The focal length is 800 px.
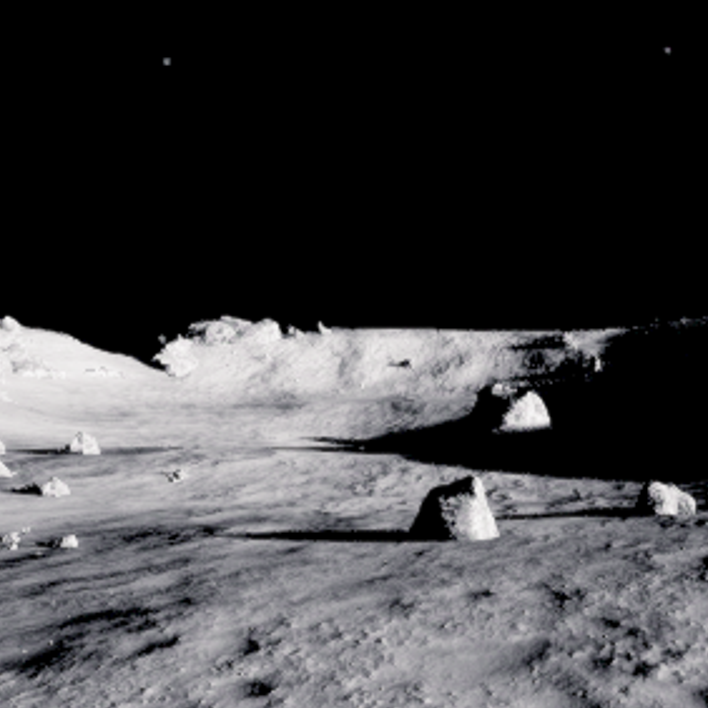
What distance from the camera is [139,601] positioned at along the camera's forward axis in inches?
439

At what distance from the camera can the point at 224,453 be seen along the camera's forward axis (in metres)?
43.7

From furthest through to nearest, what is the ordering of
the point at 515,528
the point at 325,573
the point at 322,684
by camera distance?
1. the point at 515,528
2. the point at 325,573
3. the point at 322,684

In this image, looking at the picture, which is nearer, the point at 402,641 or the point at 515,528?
the point at 402,641

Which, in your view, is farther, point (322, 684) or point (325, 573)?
point (325, 573)

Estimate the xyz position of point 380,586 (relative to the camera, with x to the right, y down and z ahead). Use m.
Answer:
(0.39, 3.42, 11.17)

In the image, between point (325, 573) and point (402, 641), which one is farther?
point (325, 573)

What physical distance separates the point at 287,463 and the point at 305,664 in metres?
31.6

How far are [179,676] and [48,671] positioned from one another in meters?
1.43

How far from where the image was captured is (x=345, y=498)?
29.2 m

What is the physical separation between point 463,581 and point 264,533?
8.03m

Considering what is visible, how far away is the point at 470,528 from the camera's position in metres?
15.3

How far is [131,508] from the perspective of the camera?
83.3 feet

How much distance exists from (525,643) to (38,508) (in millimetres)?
21322

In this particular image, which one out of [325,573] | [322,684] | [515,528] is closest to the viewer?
[322,684]

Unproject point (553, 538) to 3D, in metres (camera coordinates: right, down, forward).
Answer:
(3.92, 3.70, 15.02)

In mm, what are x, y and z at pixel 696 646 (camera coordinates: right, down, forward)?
(3576, 3078, 7682)

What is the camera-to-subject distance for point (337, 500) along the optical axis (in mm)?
28084

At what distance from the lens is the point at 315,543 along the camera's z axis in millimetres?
16104

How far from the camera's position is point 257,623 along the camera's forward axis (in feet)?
30.9

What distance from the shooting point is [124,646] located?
8.79 meters

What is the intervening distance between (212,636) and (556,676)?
4.01 meters

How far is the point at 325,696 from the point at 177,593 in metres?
5.08
